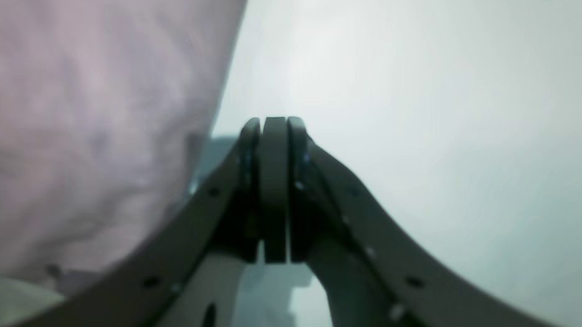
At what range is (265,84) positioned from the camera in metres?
0.17

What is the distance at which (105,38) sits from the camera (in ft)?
0.47

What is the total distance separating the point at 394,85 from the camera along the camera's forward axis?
17.6 cm

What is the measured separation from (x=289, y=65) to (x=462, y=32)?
0.09 m

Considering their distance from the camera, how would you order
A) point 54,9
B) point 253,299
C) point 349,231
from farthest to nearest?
point 253,299, point 54,9, point 349,231

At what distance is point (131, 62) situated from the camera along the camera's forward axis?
144 millimetres

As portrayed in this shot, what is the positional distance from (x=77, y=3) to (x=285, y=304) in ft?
0.60

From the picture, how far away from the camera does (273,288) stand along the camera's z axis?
0.662 feet

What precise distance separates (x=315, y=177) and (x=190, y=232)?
0.115 ft

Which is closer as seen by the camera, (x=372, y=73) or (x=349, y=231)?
(x=349, y=231)

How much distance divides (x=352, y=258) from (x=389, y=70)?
131 millimetres

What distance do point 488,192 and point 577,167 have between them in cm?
5.4

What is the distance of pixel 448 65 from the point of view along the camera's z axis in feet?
0.57

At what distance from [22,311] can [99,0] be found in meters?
0.18

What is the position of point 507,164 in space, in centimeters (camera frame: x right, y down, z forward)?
(12.3, 0.0, 18.8)

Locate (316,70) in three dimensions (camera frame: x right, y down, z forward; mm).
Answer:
(13, -47, 173)

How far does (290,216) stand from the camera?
0.309 feet

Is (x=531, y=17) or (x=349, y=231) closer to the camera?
(x=349, y=231)

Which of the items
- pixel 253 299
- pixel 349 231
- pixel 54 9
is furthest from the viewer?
pixel 253 299

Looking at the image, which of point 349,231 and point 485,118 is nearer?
point 349,231

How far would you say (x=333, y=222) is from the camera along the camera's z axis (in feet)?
0.25

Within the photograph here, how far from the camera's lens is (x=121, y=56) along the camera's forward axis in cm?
14.4

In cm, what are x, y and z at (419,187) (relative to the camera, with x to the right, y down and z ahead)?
(7.2, 1.4, 18.9)
